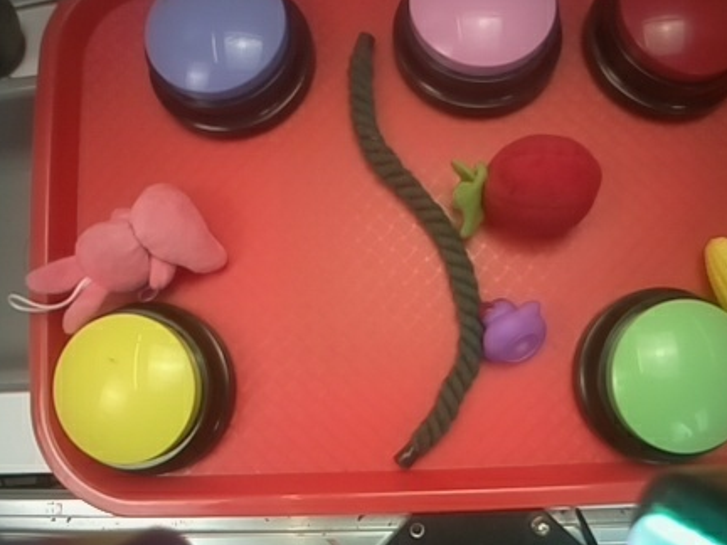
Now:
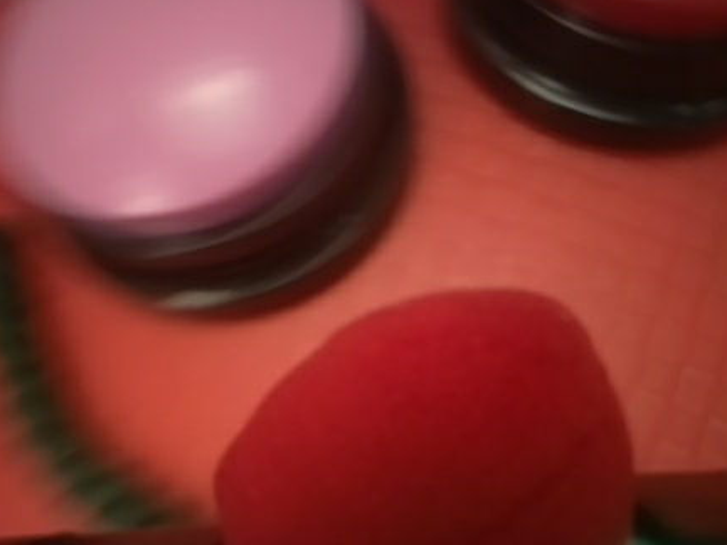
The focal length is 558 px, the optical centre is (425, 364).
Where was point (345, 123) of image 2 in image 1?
[534, 60]
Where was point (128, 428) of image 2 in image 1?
[398, 140]
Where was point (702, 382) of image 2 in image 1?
[619, 212]
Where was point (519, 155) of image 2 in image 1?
[590, 98]
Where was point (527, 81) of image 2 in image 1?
[605, 71]
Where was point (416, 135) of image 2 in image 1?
[553, 72]
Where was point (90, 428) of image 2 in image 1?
[382, 134]
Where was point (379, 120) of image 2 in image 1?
[544, 62]
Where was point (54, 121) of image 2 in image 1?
[436, 14]
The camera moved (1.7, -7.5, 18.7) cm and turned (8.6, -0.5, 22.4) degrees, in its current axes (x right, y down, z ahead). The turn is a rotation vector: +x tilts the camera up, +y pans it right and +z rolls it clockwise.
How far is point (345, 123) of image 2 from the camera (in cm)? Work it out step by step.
Match in image 1: (534, 60)
Lens distortion: too large to triangulate
Depth by eye ~ 10.0 cm
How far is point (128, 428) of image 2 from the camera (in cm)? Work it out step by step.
Match in image 1: (398, 140)
Lens distortion: small
Corrected for the turn = (398, 140) rotated by (-8.6, 0.5, -22.4) degrees = (340, 255)
Shift in x = 340 - 128 = 212 px
Pixels from centre = 340 - 425 = -85 px
Depth = (focal length * move right - pixels from centre * move ahead) / shift = (558 * 1.7 - (-85) * 18.7) / 212 = (948.6 - (-1589.5)) / 212 = 2538.1 / 212 = 12.0 cm
